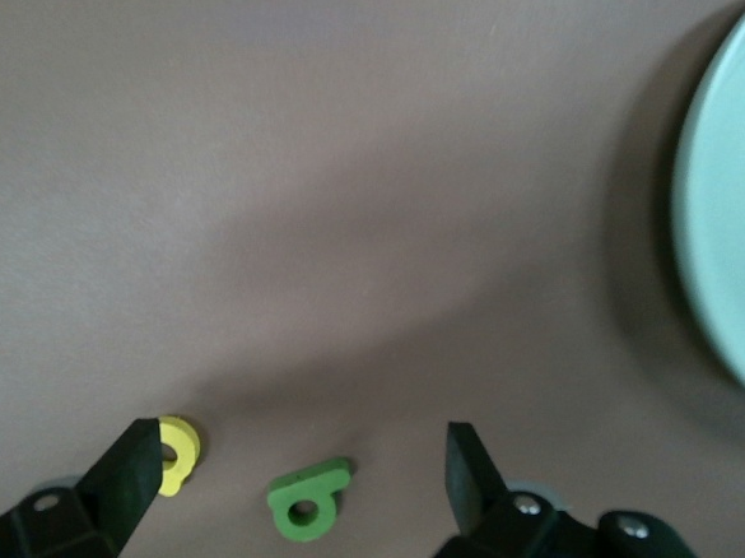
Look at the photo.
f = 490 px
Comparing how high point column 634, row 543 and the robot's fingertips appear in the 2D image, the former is lower.
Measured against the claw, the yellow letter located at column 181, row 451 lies left.
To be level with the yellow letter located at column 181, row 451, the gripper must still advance 2 centimeters.
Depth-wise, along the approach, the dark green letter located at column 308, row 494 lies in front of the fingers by 2 centimeters.
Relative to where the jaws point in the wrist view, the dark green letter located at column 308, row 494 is 4 centimeters down.
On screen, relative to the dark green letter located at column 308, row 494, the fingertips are higher.
